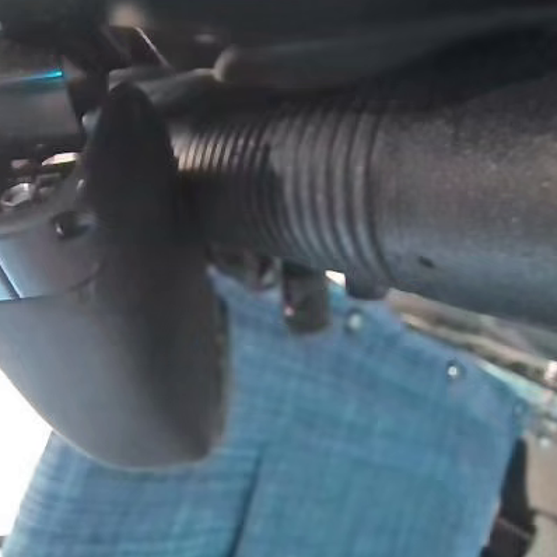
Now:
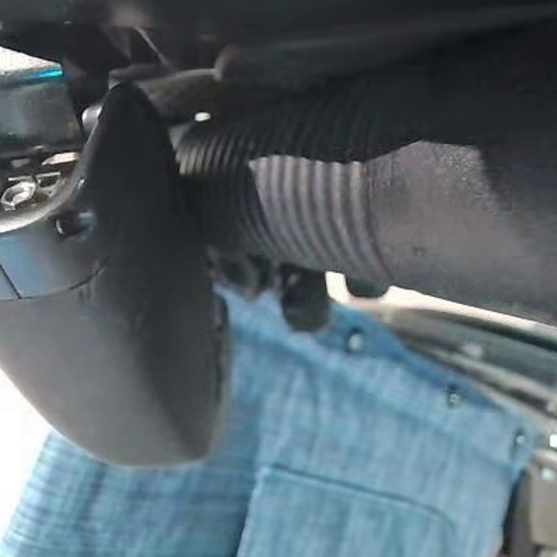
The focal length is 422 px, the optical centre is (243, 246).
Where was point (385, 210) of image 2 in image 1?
moved
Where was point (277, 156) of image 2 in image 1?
moved
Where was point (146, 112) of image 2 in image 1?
on the gripper
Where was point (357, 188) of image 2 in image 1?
moved
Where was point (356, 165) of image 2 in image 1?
moved
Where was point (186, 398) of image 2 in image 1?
on the gripper
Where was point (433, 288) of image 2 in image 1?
on the gripper
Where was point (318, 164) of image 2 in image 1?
moved
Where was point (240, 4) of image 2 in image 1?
on the gripper
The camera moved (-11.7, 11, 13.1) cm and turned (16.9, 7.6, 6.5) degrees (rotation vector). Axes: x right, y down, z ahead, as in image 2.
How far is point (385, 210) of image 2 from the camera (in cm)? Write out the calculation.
Same point in image 1: it moved, so can't triangulate
Estimated depth ≈ 6.3 cm
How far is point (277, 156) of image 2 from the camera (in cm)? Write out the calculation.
Same point in image 1: it moved, so can't triangulate
Estimated depth ≈ 7.4 cm
